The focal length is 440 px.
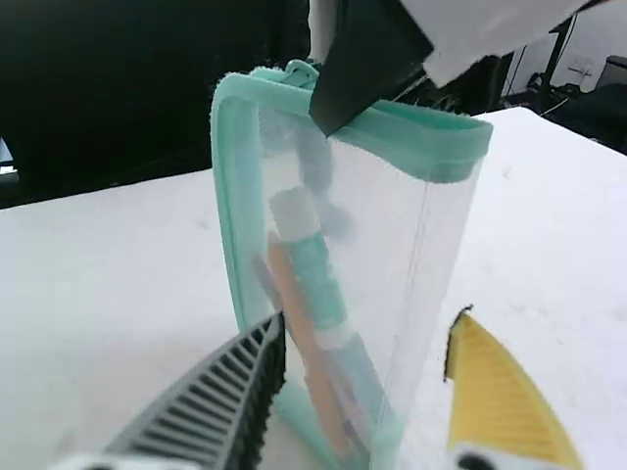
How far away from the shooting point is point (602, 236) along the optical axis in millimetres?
454

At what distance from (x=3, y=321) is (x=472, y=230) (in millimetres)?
417

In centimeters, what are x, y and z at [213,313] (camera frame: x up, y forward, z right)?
(-6.1, 34.9, -8.0)

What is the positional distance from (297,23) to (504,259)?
0.432 meters

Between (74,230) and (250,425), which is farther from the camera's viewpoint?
(74,230)

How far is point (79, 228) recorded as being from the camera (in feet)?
1.386

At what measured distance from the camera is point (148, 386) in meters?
0.296

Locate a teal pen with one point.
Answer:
[315,279]

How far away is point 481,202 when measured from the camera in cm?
49.5

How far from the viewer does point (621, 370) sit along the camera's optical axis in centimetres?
32.4

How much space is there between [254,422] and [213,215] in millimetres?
368

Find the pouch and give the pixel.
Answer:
(343, 295)

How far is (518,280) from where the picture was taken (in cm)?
39.6

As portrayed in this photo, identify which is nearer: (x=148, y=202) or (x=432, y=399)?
(x=432, y=399)

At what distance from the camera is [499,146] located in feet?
1.988

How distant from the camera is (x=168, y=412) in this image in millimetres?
87

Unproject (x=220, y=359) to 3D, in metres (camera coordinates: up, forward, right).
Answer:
(-0.029, 0.105, -0.022)

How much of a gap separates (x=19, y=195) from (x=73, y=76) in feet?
0.760

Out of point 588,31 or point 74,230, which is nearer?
point 74,230
